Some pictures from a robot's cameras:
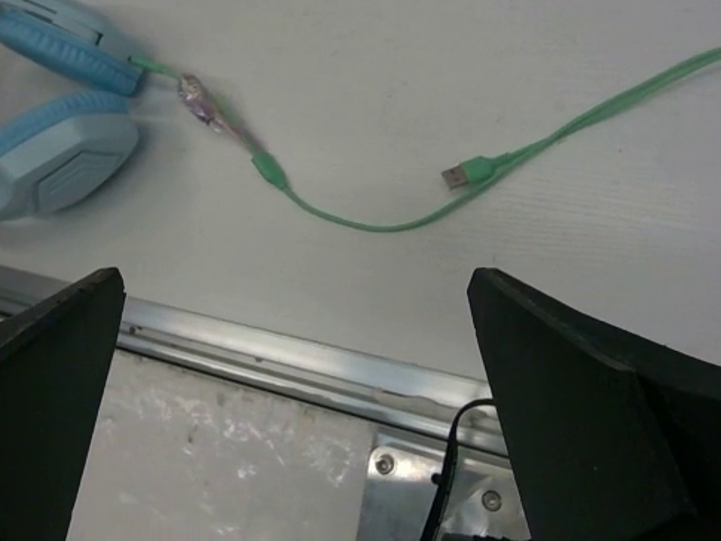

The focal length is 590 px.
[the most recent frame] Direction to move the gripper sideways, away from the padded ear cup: right.
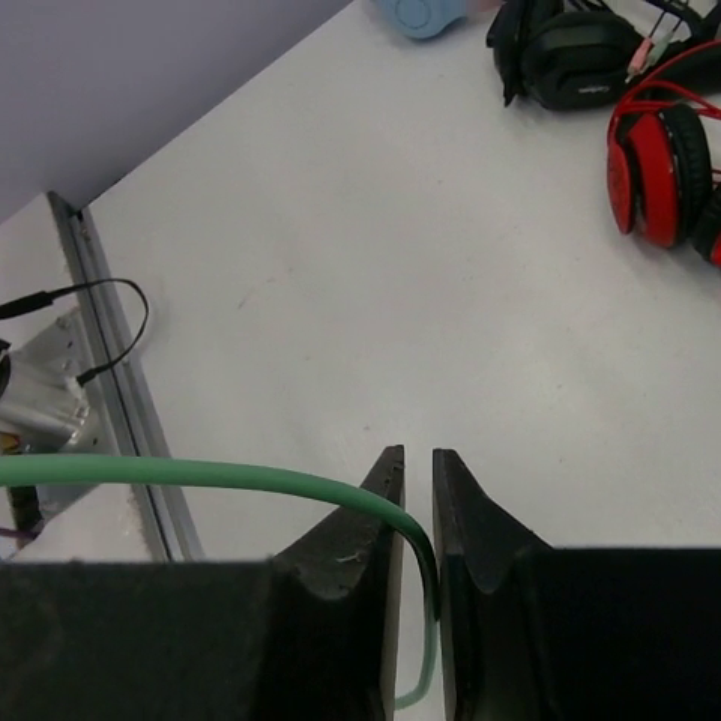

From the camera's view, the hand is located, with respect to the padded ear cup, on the left.
